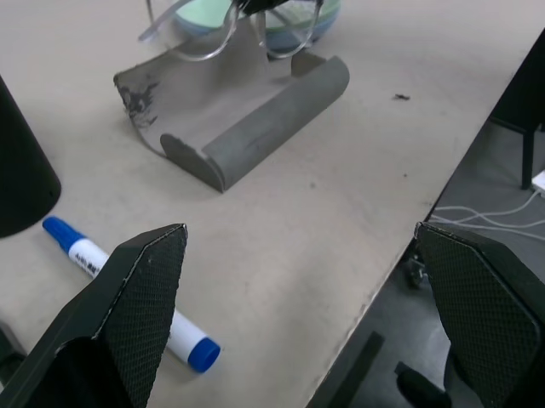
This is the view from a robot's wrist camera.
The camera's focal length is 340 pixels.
### hey which is further back, the surface at (x=495, y=373) or the surface at (x=300, y=377)
the surface at (x=300, y=377)

### hey which is further back, the surface at (x=306, y=109) or the surface at (x=339, y=265)
the surface at (x=306, y=109)

### hey which is further back, the surface at (x=169, y=136) or the surface at (x=304, y=321)
the surface at (x=169, y=136)

### Estimate the distance from the camera to the surface at (x=420, y=217). Use inches.
7.9 in

